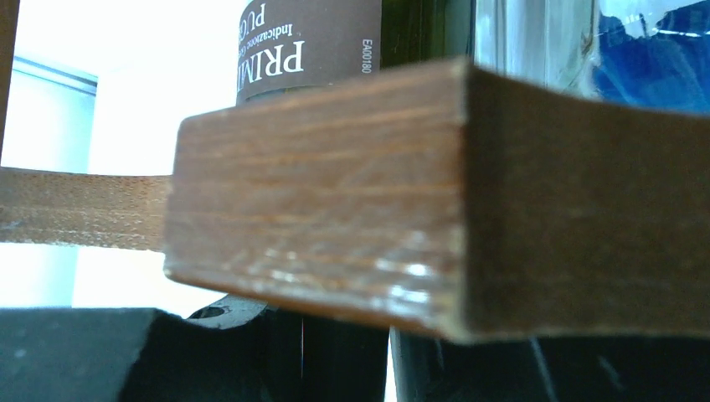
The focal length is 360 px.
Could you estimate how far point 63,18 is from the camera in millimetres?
454

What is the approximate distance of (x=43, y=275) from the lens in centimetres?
60.3

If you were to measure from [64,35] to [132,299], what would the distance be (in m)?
0.375

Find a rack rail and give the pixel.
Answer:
(335,202)

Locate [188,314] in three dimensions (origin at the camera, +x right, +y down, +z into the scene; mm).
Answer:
(-197, 135, 432)

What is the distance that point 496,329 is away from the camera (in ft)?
0.110

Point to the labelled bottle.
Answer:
(311, 43)

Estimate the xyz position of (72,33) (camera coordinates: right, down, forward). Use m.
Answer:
(-0.382, -0.229, 0.488)

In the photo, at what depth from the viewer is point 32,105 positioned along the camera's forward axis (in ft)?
1.930

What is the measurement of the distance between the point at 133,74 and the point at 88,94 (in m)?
0.166

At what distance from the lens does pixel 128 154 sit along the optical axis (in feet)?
1.778

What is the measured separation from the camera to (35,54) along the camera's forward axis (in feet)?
1.842

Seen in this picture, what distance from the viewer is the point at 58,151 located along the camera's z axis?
619 mm

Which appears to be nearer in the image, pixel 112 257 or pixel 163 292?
pixel 163 292

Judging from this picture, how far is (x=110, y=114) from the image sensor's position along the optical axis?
585mm

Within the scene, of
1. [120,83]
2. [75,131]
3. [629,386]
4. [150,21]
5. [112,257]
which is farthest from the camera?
[75,131]

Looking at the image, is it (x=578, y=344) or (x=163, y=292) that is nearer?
(x=578, y=344)

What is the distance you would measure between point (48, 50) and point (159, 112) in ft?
0.707

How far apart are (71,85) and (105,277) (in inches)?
13.74
